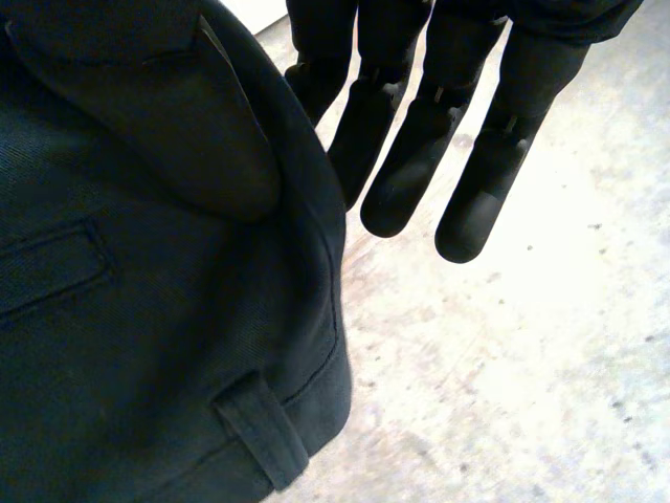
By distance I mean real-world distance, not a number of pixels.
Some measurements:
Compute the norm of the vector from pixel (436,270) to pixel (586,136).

~456 millimetres

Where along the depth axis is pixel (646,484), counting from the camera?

617 millimetres.

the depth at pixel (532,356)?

It's 700 millimetres away.

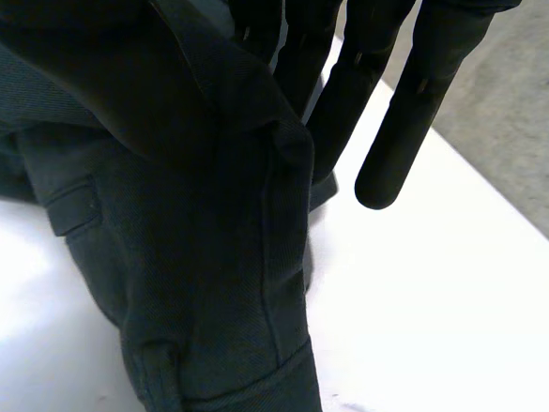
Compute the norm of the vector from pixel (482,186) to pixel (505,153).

~73 millimetres

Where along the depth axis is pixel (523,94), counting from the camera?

550 millimetres.

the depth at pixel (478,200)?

It's 517 millimetres away.

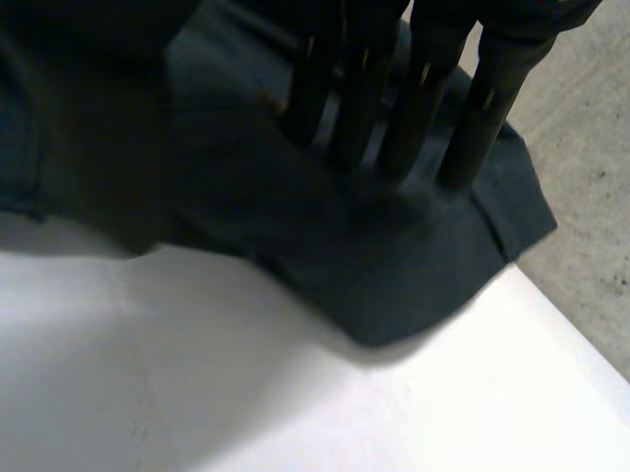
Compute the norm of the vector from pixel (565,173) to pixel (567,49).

~164 millimetres

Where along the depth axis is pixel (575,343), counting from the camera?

440 millimetres.

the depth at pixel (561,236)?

It's 509 millimetres away.

